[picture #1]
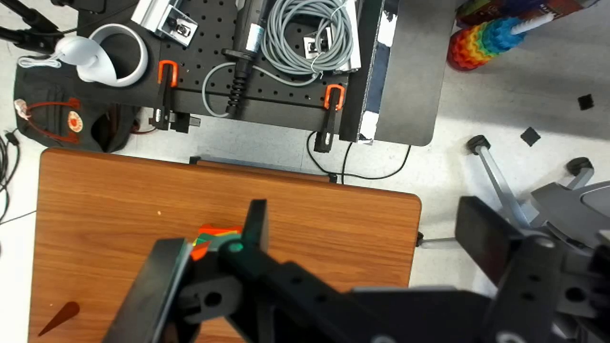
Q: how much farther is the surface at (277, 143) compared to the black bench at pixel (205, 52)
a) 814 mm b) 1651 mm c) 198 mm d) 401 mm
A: a
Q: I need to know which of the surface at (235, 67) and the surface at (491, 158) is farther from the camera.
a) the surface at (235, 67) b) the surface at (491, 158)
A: b
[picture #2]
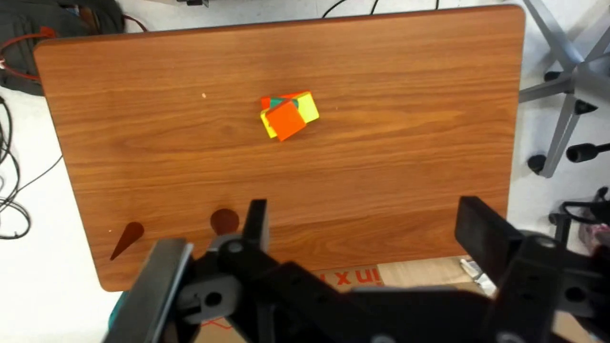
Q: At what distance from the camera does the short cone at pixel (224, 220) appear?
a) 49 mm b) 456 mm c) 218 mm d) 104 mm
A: b
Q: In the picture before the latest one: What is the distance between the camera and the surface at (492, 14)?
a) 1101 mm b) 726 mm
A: a
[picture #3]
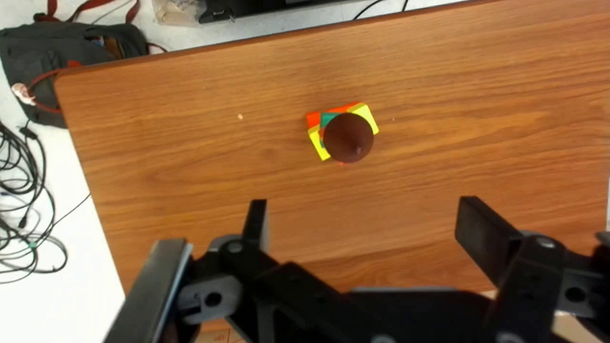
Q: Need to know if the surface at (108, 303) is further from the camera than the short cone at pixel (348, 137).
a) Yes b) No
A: a
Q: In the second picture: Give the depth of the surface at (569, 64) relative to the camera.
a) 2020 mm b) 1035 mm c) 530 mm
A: b
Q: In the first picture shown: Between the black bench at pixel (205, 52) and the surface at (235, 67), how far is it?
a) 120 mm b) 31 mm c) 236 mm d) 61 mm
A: d
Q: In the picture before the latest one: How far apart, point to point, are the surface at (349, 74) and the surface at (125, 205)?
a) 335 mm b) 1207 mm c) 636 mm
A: a
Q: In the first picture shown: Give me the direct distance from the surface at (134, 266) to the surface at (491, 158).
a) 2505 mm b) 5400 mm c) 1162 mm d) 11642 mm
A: c
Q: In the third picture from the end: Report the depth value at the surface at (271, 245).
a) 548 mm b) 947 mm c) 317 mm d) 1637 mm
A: a
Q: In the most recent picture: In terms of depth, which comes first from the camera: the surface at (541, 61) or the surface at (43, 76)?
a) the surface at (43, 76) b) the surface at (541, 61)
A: b
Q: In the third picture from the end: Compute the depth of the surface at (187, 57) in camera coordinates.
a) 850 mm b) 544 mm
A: b
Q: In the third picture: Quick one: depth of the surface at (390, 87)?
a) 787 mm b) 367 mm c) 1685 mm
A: b
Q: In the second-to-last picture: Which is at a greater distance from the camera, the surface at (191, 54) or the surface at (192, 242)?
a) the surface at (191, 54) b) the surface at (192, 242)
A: b
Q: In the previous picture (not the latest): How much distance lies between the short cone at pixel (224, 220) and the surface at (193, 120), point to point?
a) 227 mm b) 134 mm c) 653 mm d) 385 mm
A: b
